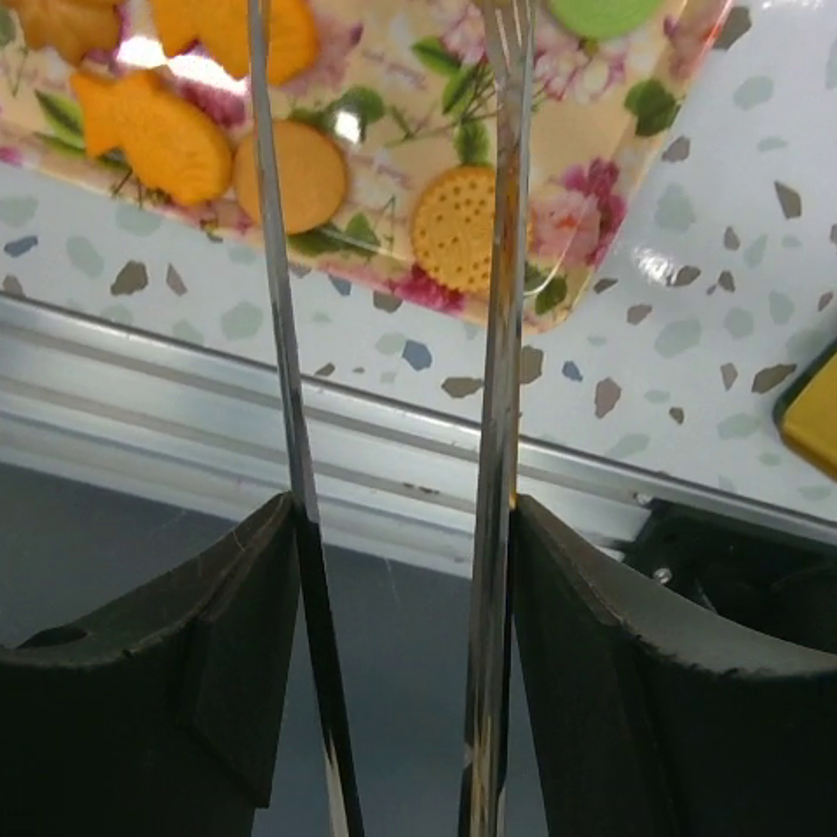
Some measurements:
After a 7cm push forward along its pointing axis, is the end effector still shy of the orange flower-shaped cookie at [77, 27]? Answer yes or no.
Answer: Yes.
Before grasping the orange flower-shaped cookie at [77, 27], should you move the gripper right? Answer yes or no.
Answer: No.
